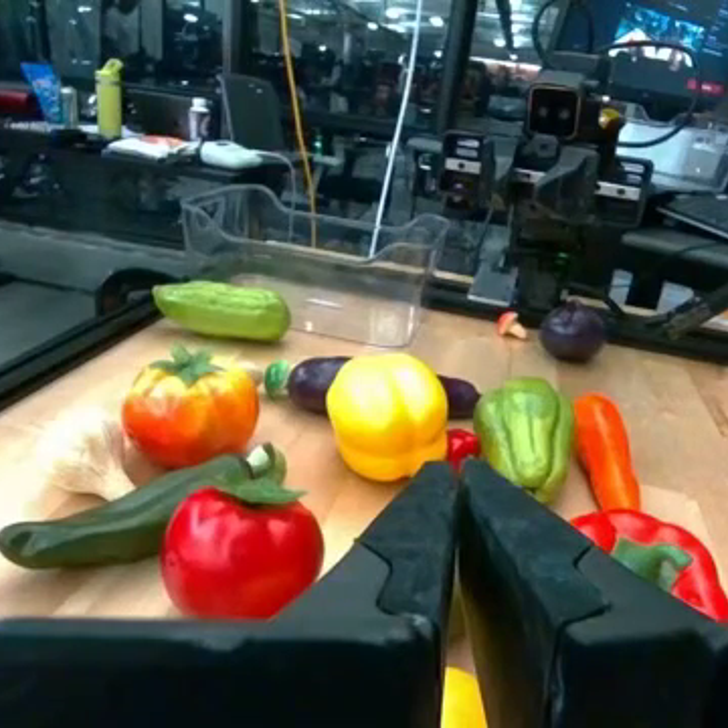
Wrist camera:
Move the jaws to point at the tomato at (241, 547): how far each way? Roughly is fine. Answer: 8 centimetres to the left / 11 centimetres down
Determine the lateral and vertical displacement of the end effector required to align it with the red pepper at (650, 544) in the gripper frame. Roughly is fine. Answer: 10 centimetres to the right / 11 centimetres down
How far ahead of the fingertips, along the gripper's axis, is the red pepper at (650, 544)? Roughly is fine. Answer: ~14 centimetres
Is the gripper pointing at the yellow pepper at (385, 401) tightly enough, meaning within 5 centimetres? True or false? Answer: False
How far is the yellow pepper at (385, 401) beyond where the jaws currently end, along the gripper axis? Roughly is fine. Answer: ~28 centimetres
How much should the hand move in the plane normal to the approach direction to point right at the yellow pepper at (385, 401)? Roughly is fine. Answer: 2 centimetres to the left / 10 centimetres down
